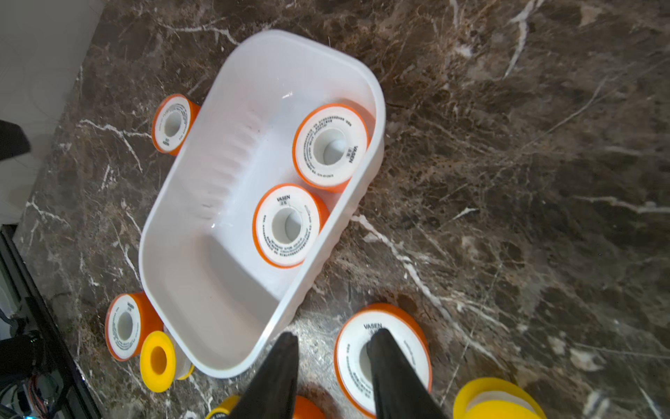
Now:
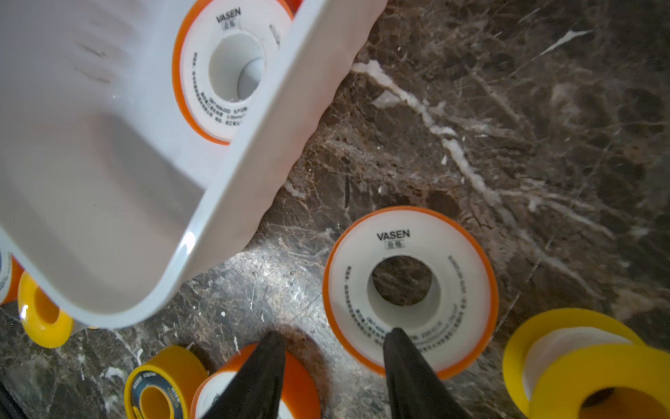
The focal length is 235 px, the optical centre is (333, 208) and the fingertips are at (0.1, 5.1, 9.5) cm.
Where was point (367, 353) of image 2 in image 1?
[362, 403]
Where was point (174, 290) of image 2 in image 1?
[255, 359]
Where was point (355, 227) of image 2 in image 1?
[352, 319]
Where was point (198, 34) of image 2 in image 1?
[267, 205]
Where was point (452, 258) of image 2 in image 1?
[406, 343]
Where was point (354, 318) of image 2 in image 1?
[352, 378]
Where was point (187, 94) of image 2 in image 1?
[259, 237]
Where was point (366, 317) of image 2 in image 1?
[359, 378]
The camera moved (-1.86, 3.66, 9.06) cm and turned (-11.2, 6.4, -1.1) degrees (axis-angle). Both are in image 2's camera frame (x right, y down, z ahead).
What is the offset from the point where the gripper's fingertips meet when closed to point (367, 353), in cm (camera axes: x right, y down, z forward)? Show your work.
In image 1: (362, 403)
Lens distortion: small
Corrected for the turn = (362, 403) rotated by (11.2, -6.4, 1.1) degrees = (331, 335)
Shift in x = 331 - 367 = -36 px
Pixels from centre = 331 - 333 = -2 px
Depth = (focal length · move right - pixels from centre · move ahead) / shift = (235 · (-1.86) - (-2) · 9.06) / (-36) = (-437.1 - (-18.12)) / (-36) = -418.98 / (-36) = 11.6 cm
Right of the camera ≈ 1.7 cm
Down from the camera ≈ 6.7 cm
Offset = (right, down, depth) - fingertips = (1.7, 6.7, 11.6) - (0.1, 5.1, 9.5) = (1.6, 1.6, 2.1) cm
Between the fingers? no
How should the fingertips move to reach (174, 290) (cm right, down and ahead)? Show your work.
In image 1: (255, 359)
Lens distortion: small
Corrected for the turn = (255, 359) rotated by (11.2, -6.4, 1.1) degrees = (232, 304)
Shift in x = 232 - 174 = 58 px
Pixels from centre = 232 - 333 = -101 px
Depth = (focal length · move right - pixels from centre · move ahead) / shift = (235 · (-1.86) - (-101) · 9.06) / 58 = (-437.1 - (-915.06)) / 58 = 477.96 / 58 = 8.2 cm
Right of the camera ≈ -5.6 cm
Down from the camera ≈ 2.7 cm
Offset = (right, down, depth) - fingertips = (-5.6, 2.7, 8.2) - (0.1, 5.1, 9.5) = (-5.7, -2.4, -1.3) cm
Between the fingers? no
